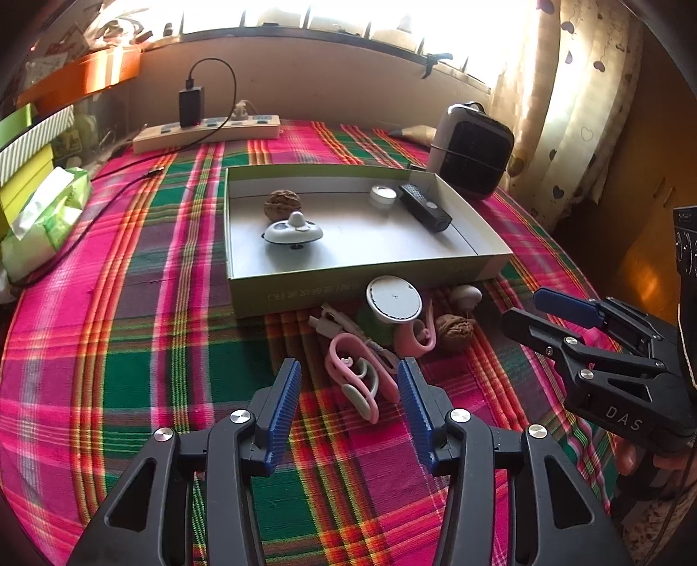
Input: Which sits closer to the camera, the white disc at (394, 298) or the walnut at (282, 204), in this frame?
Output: white disc
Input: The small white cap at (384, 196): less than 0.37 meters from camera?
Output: Yep.
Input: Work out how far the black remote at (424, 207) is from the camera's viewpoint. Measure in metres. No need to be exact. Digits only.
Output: 0.26
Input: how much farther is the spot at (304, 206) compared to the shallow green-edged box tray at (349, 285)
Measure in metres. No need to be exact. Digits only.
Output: 0.08
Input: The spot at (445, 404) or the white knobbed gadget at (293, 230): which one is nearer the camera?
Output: spot at (445, 404)
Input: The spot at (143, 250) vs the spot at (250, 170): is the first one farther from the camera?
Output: Nope.
